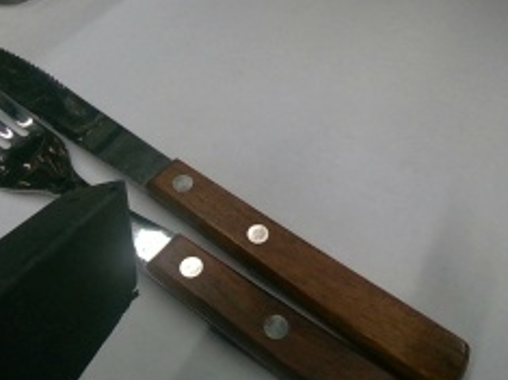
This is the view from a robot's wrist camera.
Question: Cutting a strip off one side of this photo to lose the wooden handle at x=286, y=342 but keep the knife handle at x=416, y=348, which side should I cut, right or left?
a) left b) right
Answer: a

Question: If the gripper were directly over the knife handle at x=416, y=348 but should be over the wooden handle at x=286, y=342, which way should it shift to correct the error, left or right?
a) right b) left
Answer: b

